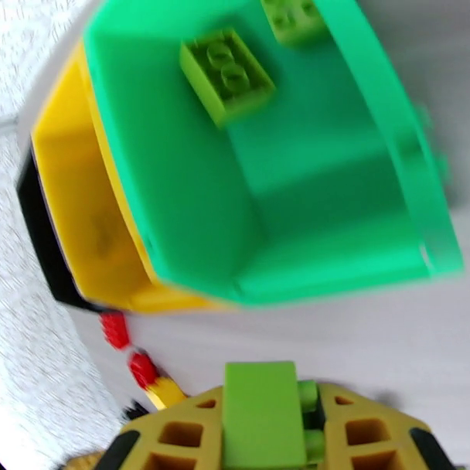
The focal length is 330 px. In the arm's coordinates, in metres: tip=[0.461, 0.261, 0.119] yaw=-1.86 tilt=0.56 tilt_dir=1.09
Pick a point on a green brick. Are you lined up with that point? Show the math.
Green brick: at (260, 410)
Spot straight below the gripper: (381, 269)
Error right in the picture ~ 0.004 m
Error up in the picture ~ 0.016 m, ignoring height (the point only appears below the landing spot because of the viewpoint)
Picture right, in the arm's axes = (cos(yaw), sin(yaw)) = (cos(-1.86), sin(-1.86)) = (-0.285, -0.958)
Picture up, in the arm's axes = (-sin(yaw), cos(yaw)) = (0.958, -0.285)
Move = error right * picture right + error up * picture up = 0.004 * (-0.285, -0.958) + 0.016 * (0.958, -0.285) = (0.014, -0.008) m
New position = tip + move = (0.461, 0.261) + (0.014, -0.008) = (0.475, 0.253) m
Length of the move = sqrt(0.014**2 + (-0.008)**2) = 0.016 m
Lined up (within 0.02 m)? 0.016 < 0.02, so yes
